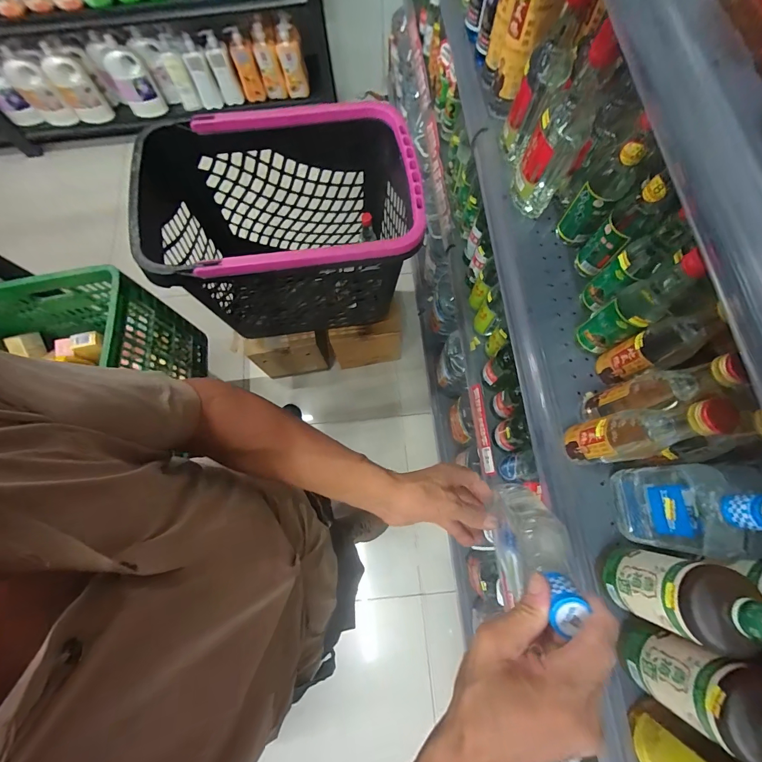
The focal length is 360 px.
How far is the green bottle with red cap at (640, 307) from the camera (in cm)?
44.6
